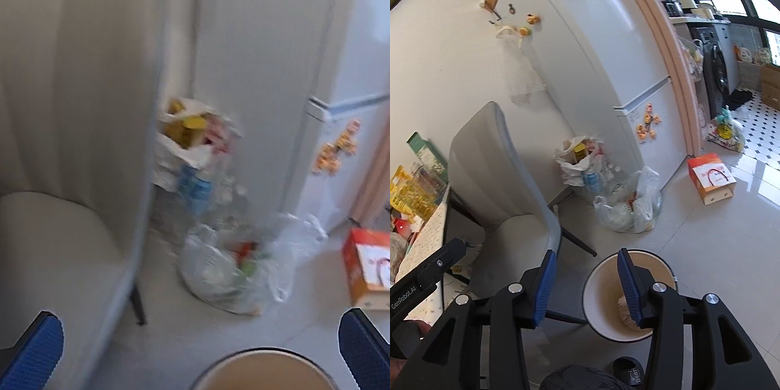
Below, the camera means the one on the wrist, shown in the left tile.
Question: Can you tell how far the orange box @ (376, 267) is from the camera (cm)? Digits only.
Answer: 97.8

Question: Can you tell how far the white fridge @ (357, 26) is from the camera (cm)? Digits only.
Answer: 62.0

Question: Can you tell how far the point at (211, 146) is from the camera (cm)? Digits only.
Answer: 98.5

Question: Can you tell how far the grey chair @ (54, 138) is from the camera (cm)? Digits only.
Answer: 60.8

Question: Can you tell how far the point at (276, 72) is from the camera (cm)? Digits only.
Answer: 82.0

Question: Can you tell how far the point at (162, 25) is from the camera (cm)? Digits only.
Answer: 43.6

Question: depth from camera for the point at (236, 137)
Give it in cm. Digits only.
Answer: 104.5

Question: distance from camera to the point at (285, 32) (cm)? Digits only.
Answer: 74.5

